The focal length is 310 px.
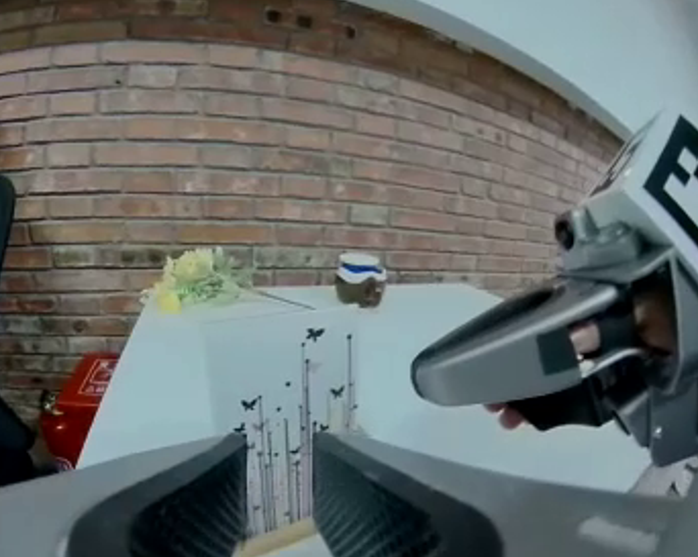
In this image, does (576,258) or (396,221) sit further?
(396,221)

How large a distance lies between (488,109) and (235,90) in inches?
29.81

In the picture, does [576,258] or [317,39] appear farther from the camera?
[317,39]

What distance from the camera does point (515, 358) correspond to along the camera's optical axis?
12.1 centimetres

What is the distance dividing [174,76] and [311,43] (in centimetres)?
32.9

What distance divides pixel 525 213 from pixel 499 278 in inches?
10.05

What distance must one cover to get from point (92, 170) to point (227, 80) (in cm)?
36.4

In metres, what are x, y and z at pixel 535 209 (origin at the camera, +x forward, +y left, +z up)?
(1.089, -0.701, 0.257)

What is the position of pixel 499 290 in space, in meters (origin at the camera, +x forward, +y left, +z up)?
(1.112, -0.553, -0.043)

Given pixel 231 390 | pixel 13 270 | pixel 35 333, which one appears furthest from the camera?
pixel 35 333

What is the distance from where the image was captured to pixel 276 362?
0.157m

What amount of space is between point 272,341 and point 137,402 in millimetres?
202

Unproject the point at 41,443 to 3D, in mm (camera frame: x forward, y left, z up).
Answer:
(573, 897, -505)

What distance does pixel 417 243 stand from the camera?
90.4 cm

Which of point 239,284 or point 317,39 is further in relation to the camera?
point 317,39

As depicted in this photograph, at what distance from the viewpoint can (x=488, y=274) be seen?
1.065 m

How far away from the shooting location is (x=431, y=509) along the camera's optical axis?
6.3 centimetres

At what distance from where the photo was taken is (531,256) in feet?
3.757

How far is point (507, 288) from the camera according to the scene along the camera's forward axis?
1.129 m

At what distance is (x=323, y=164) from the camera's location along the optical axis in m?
0.730

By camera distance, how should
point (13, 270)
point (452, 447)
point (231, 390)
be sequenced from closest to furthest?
1. point (231, 390)
2. point (452, 447)
3. point (13, 270)

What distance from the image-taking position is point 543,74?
2.741ft

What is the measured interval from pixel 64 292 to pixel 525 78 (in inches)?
60.26
